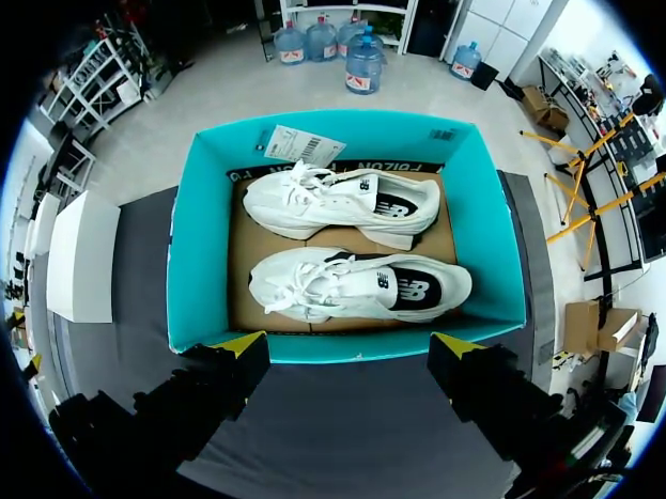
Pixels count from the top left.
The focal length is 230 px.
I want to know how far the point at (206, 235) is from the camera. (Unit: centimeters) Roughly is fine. Roughly 29 cm.
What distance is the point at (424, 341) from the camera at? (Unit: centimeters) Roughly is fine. Roughly 21 cm.
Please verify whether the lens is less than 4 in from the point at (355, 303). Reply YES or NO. NO.
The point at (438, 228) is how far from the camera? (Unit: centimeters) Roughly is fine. Roughly 36 cm.
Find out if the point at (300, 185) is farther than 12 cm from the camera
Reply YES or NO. YES.
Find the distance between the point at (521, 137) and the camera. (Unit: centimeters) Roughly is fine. Roughly 136 cm.
